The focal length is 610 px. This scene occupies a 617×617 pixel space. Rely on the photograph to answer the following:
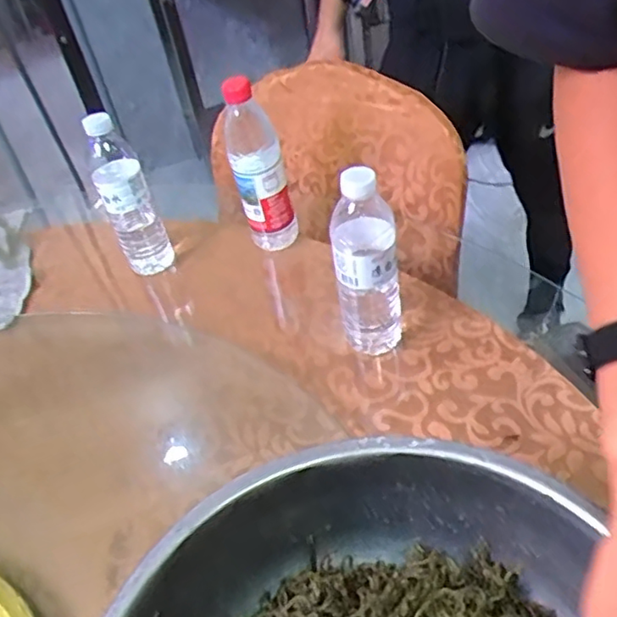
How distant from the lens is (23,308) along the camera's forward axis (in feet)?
2.814

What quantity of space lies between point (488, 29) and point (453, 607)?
36.0cm

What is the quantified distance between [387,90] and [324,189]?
0.189 meters

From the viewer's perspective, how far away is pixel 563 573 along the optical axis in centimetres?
40.5

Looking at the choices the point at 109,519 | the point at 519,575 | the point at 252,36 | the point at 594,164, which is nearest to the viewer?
the point at 594,164

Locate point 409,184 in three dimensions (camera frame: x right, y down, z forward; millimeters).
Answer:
(136, -167, 825)

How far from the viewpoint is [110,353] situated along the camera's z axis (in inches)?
29.25

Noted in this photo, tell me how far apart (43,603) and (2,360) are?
32.3 cm

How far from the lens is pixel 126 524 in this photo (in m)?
0.587

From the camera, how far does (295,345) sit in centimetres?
70.1

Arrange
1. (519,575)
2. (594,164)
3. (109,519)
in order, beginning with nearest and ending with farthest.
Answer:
1. (594,164)
2. (519,575)
3. (109,519)

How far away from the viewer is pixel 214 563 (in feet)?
1.370

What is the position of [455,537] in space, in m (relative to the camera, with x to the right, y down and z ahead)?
(0.108, 0.168, 0.450)

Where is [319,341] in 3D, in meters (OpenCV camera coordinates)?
(0.012, 0.038, 0.704)

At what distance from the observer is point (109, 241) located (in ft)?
3.109

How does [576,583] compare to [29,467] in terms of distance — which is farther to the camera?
[29,467]

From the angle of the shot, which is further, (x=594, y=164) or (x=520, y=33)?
(x=520, y=33)

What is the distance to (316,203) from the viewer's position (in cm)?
93.9

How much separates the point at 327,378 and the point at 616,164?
40.0 centimetres

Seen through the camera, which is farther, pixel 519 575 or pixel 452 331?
pixel 452 331

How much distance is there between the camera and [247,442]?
0.626 m

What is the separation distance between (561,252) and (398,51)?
66.1 centimetres

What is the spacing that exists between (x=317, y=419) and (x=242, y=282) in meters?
0.256
